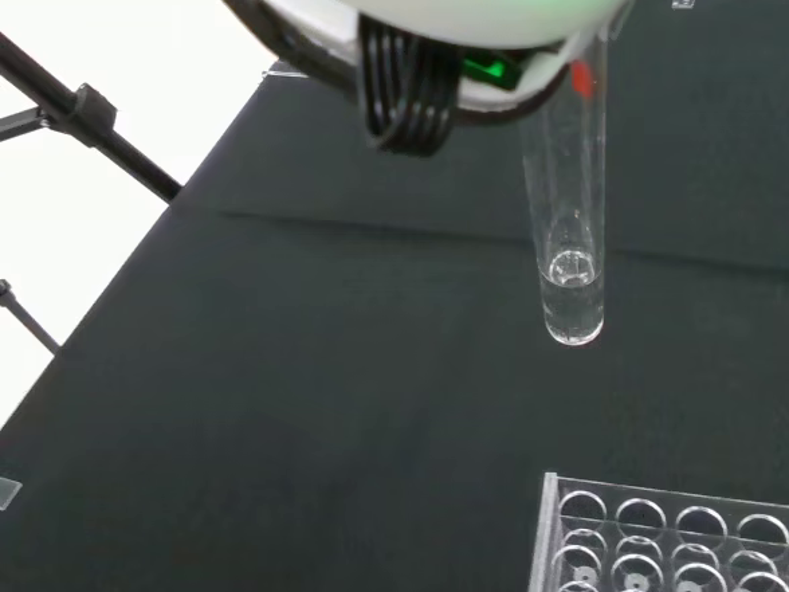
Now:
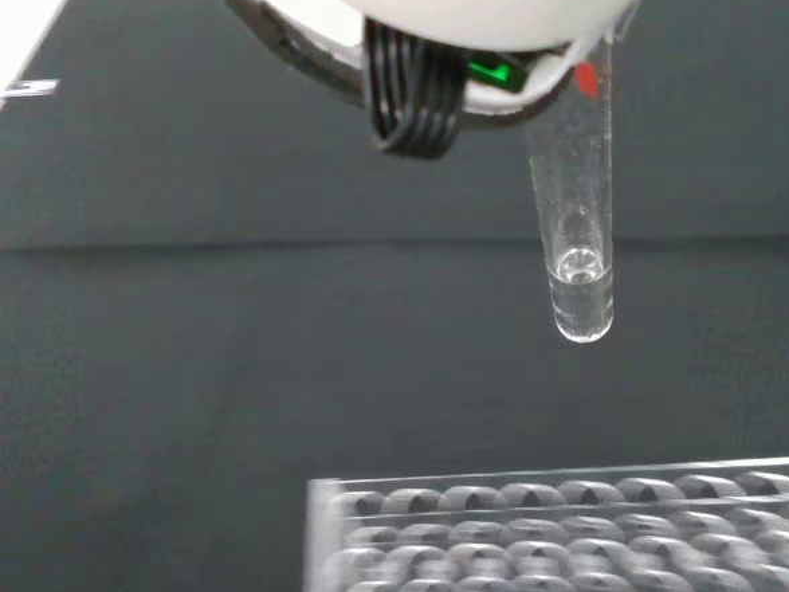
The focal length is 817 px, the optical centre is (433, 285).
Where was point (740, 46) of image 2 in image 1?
out of view
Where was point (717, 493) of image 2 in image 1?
out of view
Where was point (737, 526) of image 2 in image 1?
out of view
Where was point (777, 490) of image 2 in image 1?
out of view
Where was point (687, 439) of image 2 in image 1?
out of view
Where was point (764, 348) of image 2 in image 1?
out of view
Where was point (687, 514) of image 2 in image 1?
out of view
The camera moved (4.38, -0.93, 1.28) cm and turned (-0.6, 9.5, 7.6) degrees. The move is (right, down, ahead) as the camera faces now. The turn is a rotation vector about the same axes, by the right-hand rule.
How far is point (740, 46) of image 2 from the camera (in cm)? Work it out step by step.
Same point in image 1: out of view, so can't triangulate
Depth ≈ 62.5 cm
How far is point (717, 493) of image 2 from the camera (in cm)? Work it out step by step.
Same point in image 1: out of view, so can't triangulate
Depth ≈ 39.8 cm
